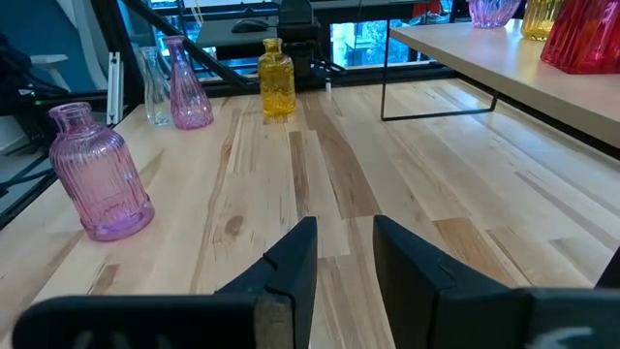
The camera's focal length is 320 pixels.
Is the red vase at (x=582, y=47) or is the pink vase at (x=91, y=160) the farther one from the camera?

The pink vase is the farther one.

The pink vase at (x=91, y=160) — real length?

It measures roughly 0.132 metres.

